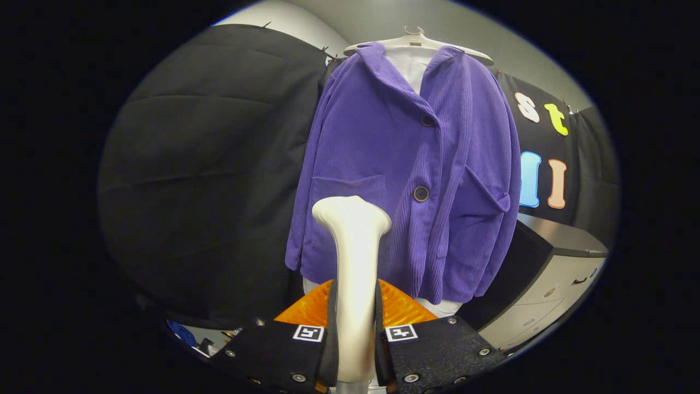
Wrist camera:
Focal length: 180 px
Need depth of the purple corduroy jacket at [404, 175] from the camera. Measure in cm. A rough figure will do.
Looks like 24cm.
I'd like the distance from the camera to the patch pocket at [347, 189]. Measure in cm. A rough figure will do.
Roughly 26cm from the viewpoint.
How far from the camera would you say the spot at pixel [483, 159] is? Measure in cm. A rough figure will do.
21cm.
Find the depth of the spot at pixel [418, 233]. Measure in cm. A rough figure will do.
That's 21cm.
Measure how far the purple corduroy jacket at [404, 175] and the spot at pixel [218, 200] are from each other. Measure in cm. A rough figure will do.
They're about 67cm apart.
